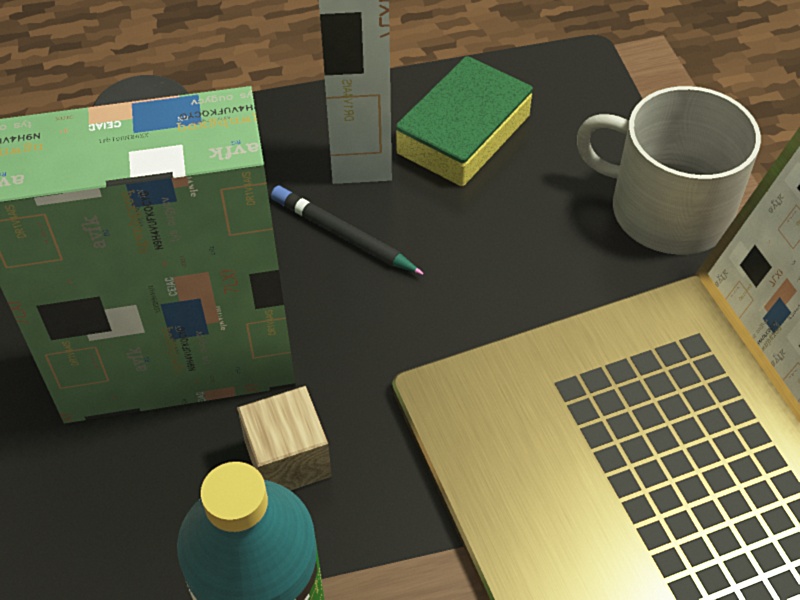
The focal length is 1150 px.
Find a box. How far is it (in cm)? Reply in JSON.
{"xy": [143, 253], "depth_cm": 64.6}
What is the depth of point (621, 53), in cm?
98.5
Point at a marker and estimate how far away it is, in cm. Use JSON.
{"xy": [342, 229], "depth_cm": 85.3}
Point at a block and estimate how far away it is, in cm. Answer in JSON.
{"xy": [286, 439], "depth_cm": 70.6}
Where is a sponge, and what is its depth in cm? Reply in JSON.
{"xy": [463, 120], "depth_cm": 89.2}
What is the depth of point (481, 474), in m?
0.728
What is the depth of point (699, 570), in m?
0.688
